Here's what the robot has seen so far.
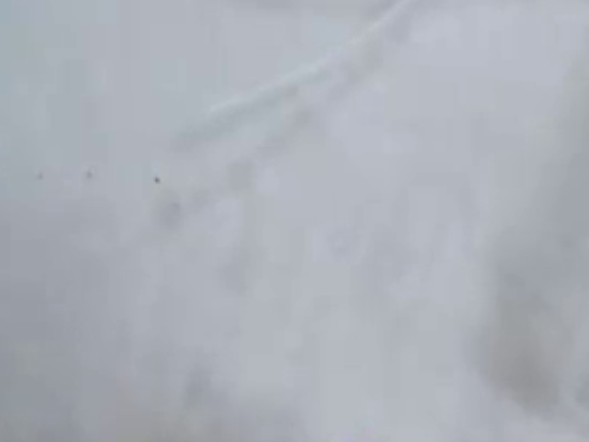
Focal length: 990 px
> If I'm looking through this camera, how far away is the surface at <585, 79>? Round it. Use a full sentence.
The surface at <585, 79> appears at a camera distance of 0.22 m.
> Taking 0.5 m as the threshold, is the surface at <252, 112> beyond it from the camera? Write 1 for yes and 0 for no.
0
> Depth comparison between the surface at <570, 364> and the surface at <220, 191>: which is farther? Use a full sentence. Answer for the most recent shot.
Between the surface at <570, 364> and the surface at <220, 191>, the greater distance from the camera belongs to the surface at <220, 191>.
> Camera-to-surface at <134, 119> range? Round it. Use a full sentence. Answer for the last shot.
The camera sees the surface at <134, 119> at a depth of 0.24 m.
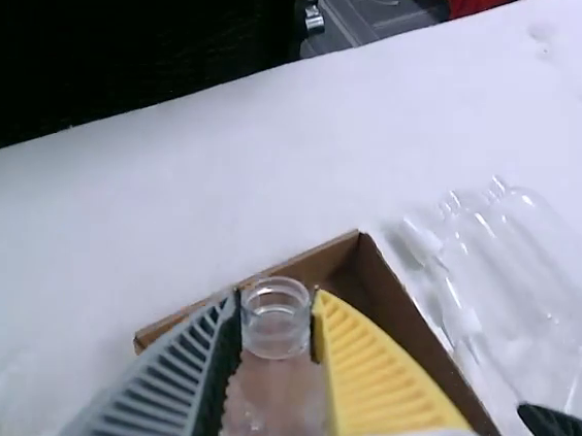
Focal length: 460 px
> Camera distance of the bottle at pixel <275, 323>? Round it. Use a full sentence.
From the lens, the bottle at pixel <275, 323> is about 0.13 m away.
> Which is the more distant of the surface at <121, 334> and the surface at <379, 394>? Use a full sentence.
Measured from the camera, the farther of the surface at <121, 334> and the surface at <379, 394> is the surface at <121, 334>.
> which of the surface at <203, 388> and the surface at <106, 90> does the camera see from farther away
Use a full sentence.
In this photo, of the surface at <203, 388> and the surface at <106, 90>, the more distant one is the surface at <106, 90>.
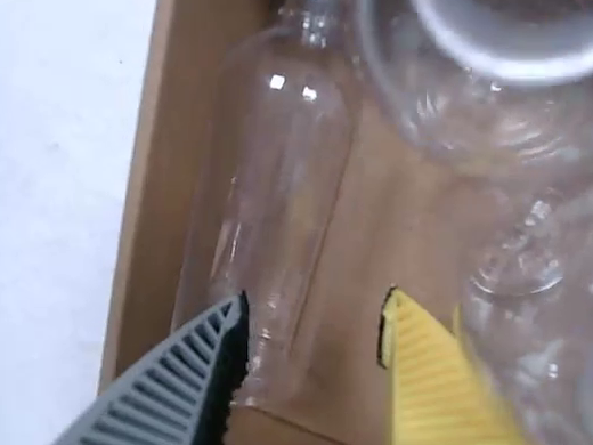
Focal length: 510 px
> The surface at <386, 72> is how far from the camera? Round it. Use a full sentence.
From where the picture was taken, the surface at <386, 72> is about 0.16 m away.
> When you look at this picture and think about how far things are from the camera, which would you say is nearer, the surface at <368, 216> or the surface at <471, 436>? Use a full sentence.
In the depth comparison of the surface at <368, 216> and the surface at <471, 436>, the closer one is the surface at <471, 436>.
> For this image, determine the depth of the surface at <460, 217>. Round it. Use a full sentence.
The distance between the lens and the surface at <460, 217> is 0.17 m.
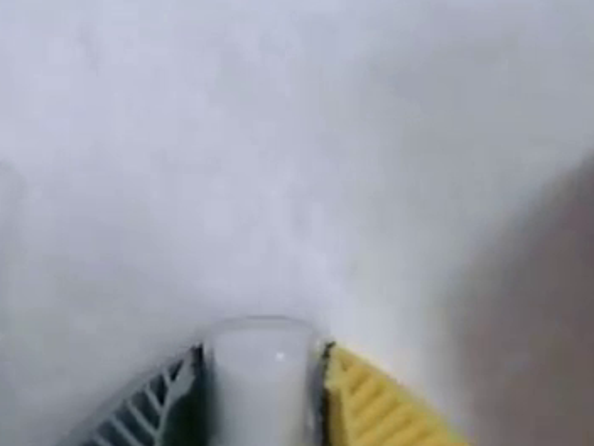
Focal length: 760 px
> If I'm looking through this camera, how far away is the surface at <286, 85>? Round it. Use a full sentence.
The estimated depth of the surface at <286, 85> from the camera is 0.14 m.
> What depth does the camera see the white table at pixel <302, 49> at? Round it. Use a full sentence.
From the viewpoint of this photo, the white table at pixel <302, 49> is 0.14 m away.
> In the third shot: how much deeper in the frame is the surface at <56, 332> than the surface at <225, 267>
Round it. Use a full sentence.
Taking the surface at <225, 267> as the reference, the surface at <56, 332> is farther away by 0.03 m.
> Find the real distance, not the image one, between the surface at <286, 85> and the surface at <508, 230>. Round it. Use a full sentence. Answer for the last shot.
The direct distance between the surface at <286, 85> and the surface at <508, 230> works out to 0.05 m.
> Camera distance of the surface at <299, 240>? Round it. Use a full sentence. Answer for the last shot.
From the lens, the surface at <299, 240> is about 0.14 m away.
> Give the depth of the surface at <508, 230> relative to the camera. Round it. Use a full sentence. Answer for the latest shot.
From the lens, the surface at <508, 230> is about 0.14 m away.
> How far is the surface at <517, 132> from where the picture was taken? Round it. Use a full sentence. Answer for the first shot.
From where the picture was taken, the surface at <517, 132> is about 0.21 m away.
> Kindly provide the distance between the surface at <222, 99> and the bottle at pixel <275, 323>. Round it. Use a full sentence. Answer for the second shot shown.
The 3D distance between the surface at <222, 99> and the bottle at pixel <275, 323> comes to 0.34 m.
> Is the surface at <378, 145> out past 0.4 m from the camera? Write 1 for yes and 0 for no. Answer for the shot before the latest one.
0
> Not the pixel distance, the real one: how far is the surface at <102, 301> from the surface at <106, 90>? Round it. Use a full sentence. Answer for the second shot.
In the real scene, the surface at <102, 301> and the surface at <106, 90> are separated by 0.25 m, point to point.
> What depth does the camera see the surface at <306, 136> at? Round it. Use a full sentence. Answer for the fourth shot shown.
The distance from the camera to the surface at <306, 136> is 0.14 m.
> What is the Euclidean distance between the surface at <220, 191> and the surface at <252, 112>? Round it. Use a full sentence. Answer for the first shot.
As the crow flies, the surface at <220, 191> to the surface at <252, 112> is 0.02 m.
